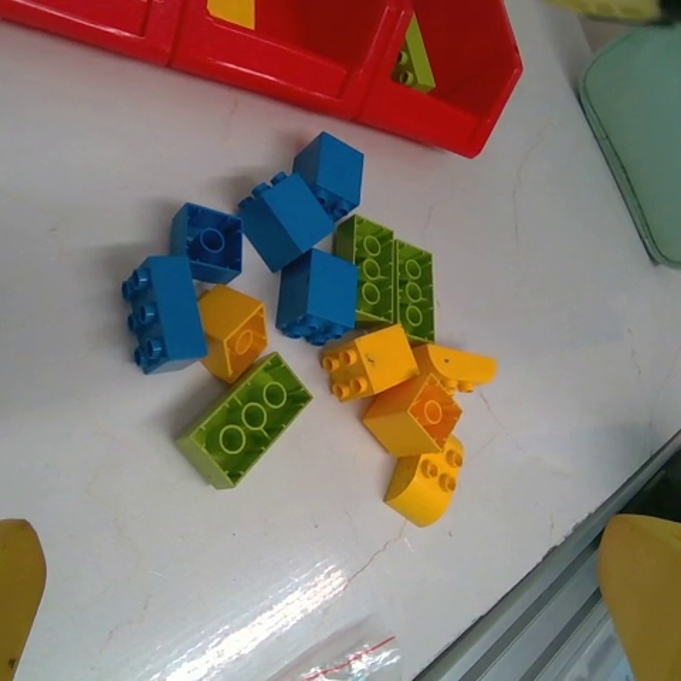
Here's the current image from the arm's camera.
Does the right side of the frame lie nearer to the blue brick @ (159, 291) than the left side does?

no

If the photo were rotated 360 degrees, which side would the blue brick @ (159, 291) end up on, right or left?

left

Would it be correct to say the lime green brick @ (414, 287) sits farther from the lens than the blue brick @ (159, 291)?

yes

